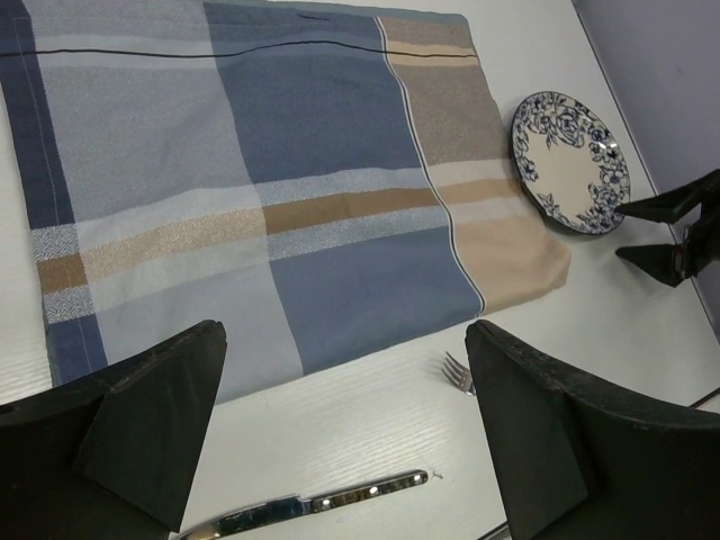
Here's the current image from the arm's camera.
- What is the depth value of the spot at pixel column 255, row 71 (centimeters)?
- That's 45.3 cm.
- What is the depth value of the spot at pixel column 574, row 458 (centimeters)?
- That's 7.6 cm.
- What is the depth value of the spot at pixel column 305, row 104 (centimeters)?
- That's 46.5 cm.
- What is the depth value of the spot at pixel column 702, row 322 (centimeters)?
- That's 65.5 cm.
